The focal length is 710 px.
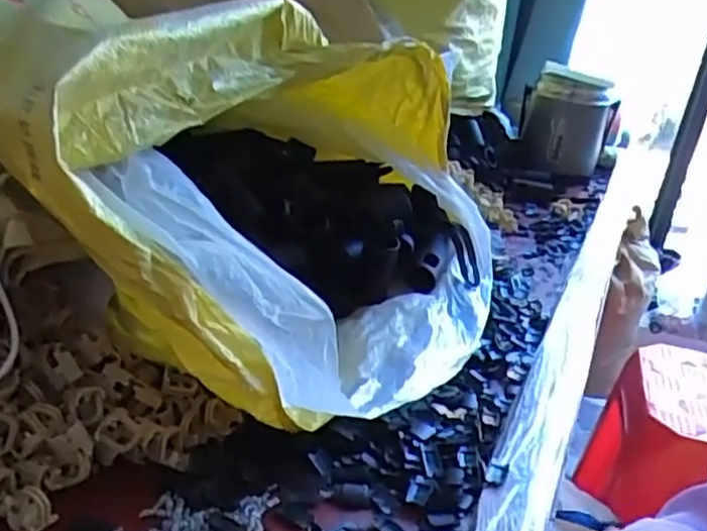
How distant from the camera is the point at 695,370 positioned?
1121mm

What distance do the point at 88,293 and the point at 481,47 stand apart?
0.848 metres

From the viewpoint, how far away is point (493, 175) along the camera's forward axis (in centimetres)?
113.7

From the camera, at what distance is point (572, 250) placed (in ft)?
3.098

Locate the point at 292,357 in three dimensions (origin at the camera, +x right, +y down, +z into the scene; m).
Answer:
(-0.033, 0.050, 0.381)

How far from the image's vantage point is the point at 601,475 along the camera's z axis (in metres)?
1.277

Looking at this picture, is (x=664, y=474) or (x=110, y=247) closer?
(x=110, y=247)

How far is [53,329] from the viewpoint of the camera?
47.5 centimetres

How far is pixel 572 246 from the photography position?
3.137ft

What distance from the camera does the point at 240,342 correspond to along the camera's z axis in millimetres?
425

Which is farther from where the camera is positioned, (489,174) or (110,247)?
(489,174)

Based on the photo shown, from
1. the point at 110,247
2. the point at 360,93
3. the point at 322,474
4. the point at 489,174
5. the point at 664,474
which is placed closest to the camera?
the point at 110,247

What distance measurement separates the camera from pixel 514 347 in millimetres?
652

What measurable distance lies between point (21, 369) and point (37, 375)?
0.011m

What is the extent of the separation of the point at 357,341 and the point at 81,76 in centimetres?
27.8

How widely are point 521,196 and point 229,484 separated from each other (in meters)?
0.809

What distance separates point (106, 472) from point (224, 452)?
73 mm

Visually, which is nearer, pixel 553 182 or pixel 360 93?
pixel 360 93

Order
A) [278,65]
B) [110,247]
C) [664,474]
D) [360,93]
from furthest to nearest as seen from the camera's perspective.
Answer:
[664,474] → [360,93] → [278,65] → [110,247]

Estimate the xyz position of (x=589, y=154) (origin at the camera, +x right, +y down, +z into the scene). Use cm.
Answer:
(42.9, -20.0, 128.5)

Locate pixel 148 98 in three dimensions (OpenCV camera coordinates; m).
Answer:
(-0.147, -0.120, 0.521)

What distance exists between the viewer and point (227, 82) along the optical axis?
569 millimetres

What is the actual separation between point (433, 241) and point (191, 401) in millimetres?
301
